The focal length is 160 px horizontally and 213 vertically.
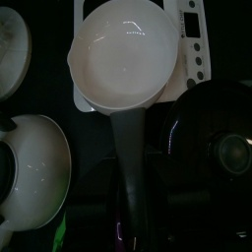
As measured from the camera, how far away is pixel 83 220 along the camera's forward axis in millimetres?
69

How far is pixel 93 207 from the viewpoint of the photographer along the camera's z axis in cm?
7.0

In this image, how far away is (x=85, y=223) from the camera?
0.069m

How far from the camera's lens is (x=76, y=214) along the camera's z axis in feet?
0.227

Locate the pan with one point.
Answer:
(120,57)

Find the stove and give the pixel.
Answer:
[193, 49]
